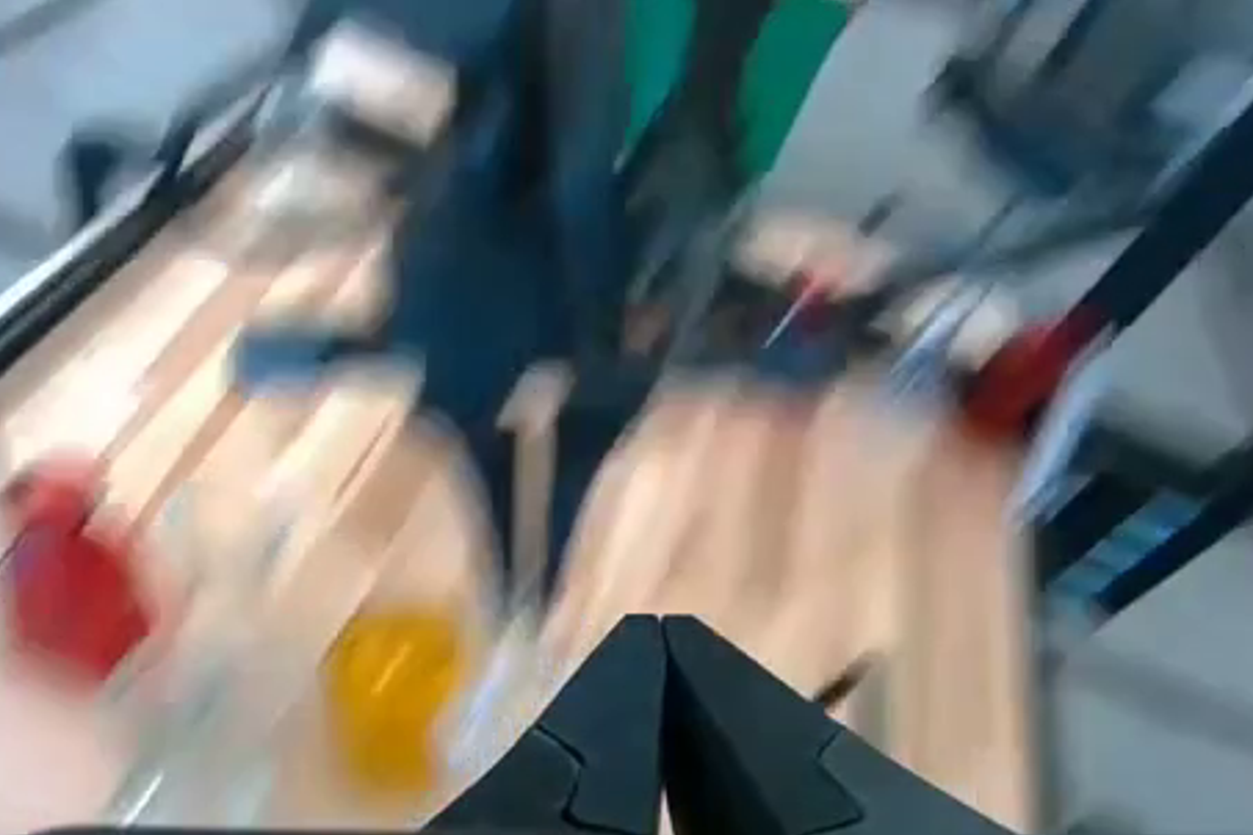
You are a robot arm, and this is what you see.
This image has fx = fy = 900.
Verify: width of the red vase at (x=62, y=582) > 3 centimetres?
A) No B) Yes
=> B
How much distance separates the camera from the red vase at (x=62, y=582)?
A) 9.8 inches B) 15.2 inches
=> B
